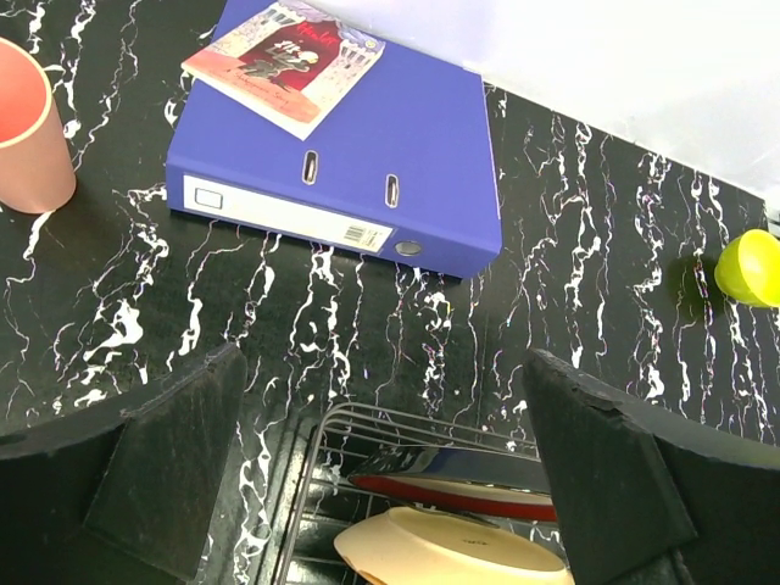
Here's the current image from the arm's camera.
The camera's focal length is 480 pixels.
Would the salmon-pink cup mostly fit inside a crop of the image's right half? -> No
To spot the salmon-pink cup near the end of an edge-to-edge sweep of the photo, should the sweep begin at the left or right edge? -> Right
